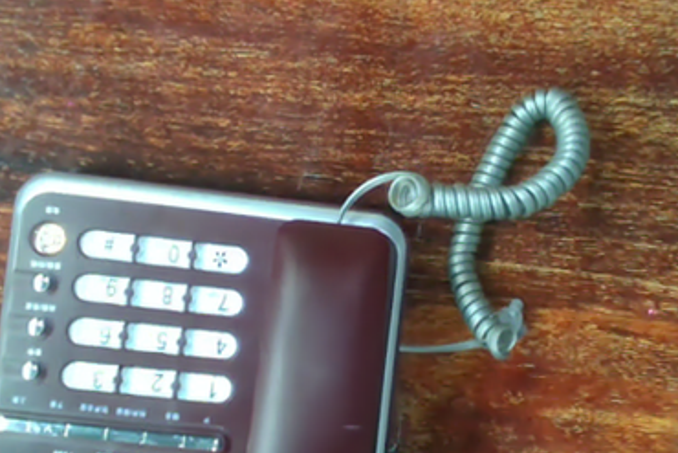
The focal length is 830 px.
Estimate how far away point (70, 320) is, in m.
0.34
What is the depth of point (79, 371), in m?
0.34
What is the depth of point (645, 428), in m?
0.40
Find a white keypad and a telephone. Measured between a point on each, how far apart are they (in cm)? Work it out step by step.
White keypad: at (101, 288), depth ≈ 34.2 cm
Telephone: at (198, 347), depth ≈ 34.4 cm
Gap across the image ≈ 4.6 cm
Depth gap = 34.4 − 34.2 = 0.2 cm
Distance = √(gap across the image² + depth gap²) = √(4.6² + 0.2²) = 4.6 cm
